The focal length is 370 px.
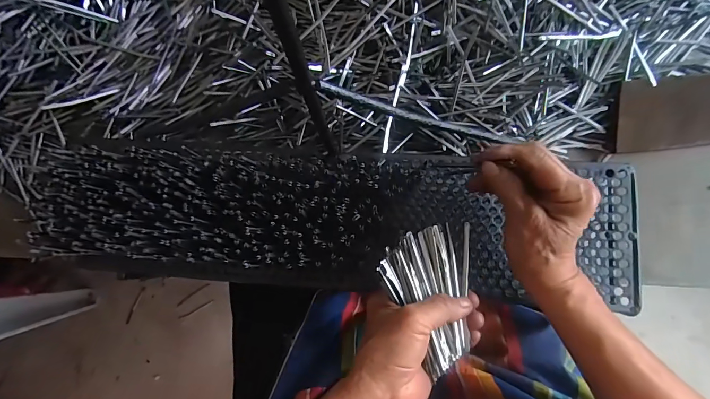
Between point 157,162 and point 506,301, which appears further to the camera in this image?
point 506,301

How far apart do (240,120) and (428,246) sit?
0.290 m

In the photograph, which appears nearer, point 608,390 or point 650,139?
point 608,390

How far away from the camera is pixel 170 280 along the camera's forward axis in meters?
0.989

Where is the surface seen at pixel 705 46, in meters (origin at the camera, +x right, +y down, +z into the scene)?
(0.420, -0.184, 0.442)

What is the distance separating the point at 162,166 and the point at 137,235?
0.070 metres

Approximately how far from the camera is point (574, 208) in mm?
271

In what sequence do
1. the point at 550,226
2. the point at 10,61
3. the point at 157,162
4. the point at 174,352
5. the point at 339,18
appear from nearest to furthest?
the point at 550,226 < the point at 157,162 < the point at 339,18 < the point at 10,61 < the point at 174,352

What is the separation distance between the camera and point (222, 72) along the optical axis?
46.5 centimetres

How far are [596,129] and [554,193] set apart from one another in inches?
9.19

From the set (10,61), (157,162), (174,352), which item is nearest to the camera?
(157,162)

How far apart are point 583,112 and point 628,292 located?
8.41 inches

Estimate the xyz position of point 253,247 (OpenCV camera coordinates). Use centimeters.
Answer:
(-9.4, 4.5, 34.2)

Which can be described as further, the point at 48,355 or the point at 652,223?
the point at 48,355

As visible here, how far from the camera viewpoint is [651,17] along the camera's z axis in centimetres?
42.8

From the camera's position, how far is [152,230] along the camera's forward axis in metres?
0.352

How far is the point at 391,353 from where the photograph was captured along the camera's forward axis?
269 mm

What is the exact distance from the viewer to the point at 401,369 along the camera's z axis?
0.874 ft

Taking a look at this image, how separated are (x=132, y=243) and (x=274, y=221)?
138mm

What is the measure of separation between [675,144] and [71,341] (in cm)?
133.5

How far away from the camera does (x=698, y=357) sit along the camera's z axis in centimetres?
88.5

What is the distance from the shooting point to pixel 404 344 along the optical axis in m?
0.270

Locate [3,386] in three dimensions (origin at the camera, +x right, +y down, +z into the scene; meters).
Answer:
(-0.910, 0.485, 0.955)
